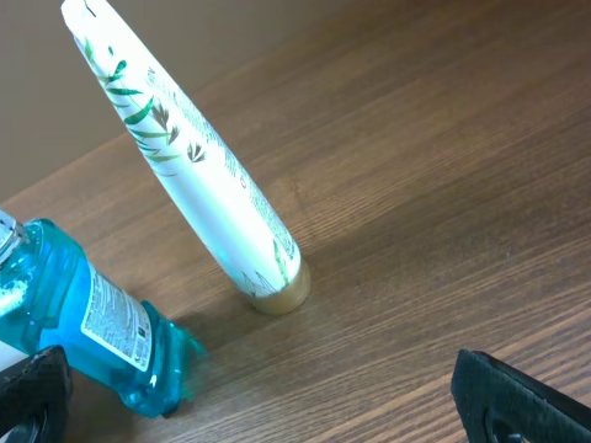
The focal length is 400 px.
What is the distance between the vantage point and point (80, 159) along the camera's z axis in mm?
576

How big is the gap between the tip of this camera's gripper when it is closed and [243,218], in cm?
12.1

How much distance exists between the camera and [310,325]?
0.261 meters

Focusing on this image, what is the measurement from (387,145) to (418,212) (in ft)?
0.274

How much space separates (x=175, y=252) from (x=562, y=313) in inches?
11.25

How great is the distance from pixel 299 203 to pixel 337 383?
0.156 meters

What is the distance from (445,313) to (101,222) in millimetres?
370

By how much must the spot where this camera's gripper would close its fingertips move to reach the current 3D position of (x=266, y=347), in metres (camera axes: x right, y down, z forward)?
(-0.013, 0.048, 0.167)

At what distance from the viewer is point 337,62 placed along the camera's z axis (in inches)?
18.90

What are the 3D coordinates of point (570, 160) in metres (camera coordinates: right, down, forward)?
(0.183, -0.041, 0.275)

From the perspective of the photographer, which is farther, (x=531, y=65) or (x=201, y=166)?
(x=531, y=65)

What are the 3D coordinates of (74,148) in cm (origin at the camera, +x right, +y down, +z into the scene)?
(-33.0, -10.9, 57.5)

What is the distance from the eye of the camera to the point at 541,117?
1.018 ft

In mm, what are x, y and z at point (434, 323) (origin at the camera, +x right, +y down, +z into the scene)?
(80, 59, 235)

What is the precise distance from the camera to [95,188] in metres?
0.497

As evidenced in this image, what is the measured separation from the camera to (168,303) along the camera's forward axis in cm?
31.9

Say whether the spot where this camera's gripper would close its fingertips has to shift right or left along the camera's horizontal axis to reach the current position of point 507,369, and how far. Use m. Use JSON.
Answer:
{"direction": "right", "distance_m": 0.048}

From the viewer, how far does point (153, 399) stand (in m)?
0.234

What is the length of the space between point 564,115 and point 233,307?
0.283 m

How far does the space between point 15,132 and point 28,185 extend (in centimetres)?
8.7

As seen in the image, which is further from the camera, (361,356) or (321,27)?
(321,27)

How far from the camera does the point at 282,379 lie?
243 mm

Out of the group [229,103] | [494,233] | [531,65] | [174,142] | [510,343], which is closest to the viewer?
[174,142]

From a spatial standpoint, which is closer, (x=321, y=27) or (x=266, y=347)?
(x=266, y=347)

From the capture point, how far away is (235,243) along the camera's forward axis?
0.710 feet

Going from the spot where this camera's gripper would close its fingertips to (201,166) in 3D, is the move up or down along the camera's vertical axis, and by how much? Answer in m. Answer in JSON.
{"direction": "up", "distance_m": 0.060}

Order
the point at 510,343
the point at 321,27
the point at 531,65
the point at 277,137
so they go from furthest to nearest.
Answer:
the point at 321,27 > the point at 277,137 > the point at 531,65 > the point at 510,343
